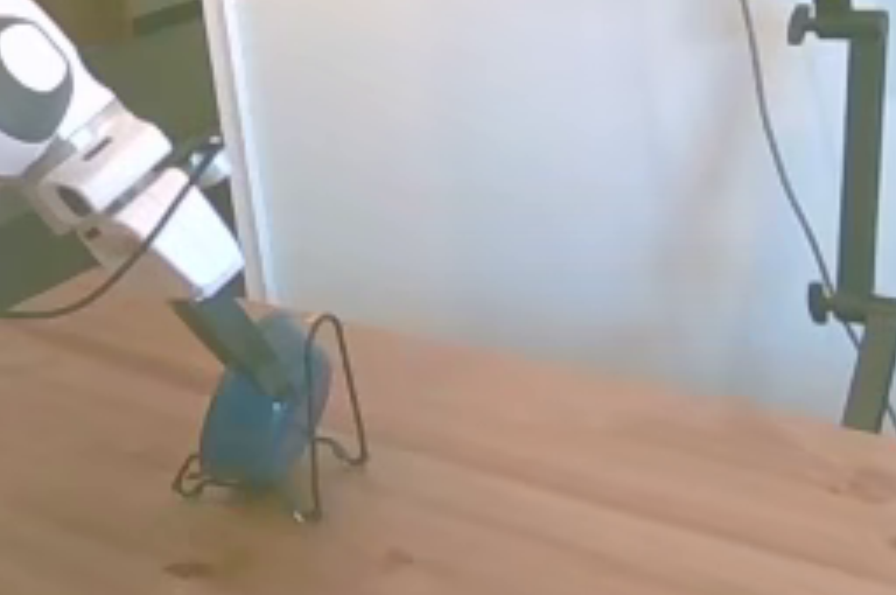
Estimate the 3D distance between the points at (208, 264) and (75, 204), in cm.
9.5
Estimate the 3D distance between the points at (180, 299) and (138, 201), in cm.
13.1
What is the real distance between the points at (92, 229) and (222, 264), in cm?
11.6
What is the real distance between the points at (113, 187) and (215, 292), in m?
0.109
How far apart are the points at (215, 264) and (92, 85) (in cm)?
15.1
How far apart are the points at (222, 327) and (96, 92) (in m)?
0.172
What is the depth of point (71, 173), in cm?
84.8
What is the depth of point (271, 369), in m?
0.900
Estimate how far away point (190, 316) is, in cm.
93.0
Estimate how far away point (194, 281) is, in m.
0.818
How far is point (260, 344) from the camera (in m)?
0.896
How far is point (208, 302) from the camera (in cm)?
87.9
